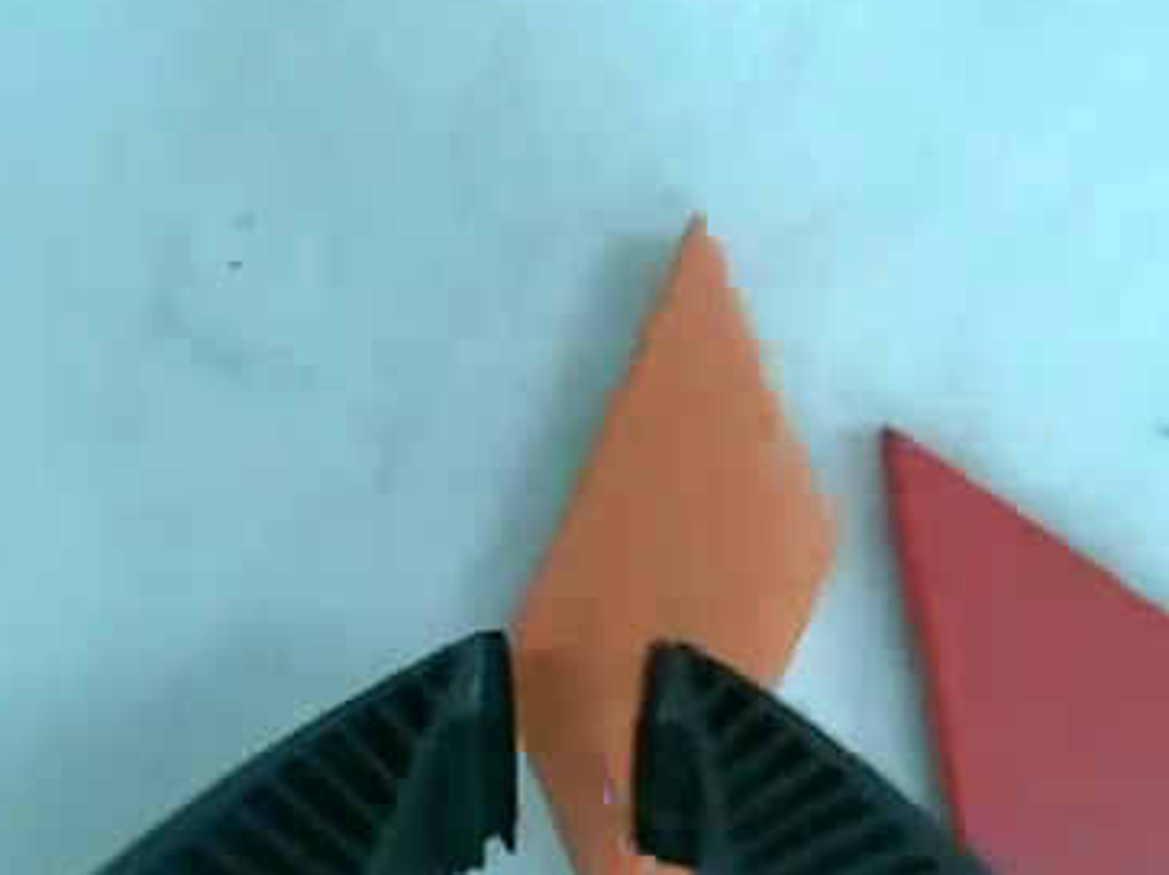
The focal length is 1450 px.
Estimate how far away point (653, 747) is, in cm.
12.0
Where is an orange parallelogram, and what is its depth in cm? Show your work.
Position in the image: (682, 479)
Opposite edges: (542, 563), (790, 663)
Span in pixels = sqrt((790 - 542)^2 + (663 - 563)^2) = 267 px
Real span ≈ 2.7 cm
Depth = focal length * real span / span in pixels = 1450 * 2.7 / 267 = 14.7 cm
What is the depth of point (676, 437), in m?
0.146
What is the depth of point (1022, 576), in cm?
13.5
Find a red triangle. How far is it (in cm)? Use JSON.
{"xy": [1167, 799], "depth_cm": 13.5}
